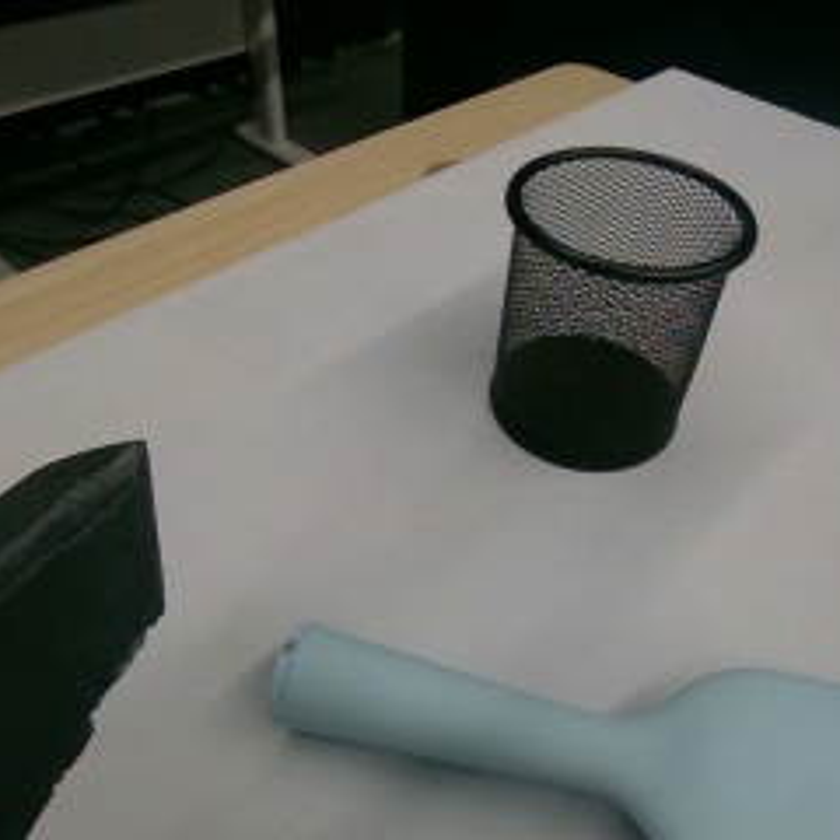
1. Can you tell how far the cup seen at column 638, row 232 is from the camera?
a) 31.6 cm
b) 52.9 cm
a
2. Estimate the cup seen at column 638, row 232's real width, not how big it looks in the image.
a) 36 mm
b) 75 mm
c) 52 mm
b
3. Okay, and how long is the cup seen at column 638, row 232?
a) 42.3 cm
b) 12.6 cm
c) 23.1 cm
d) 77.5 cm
b
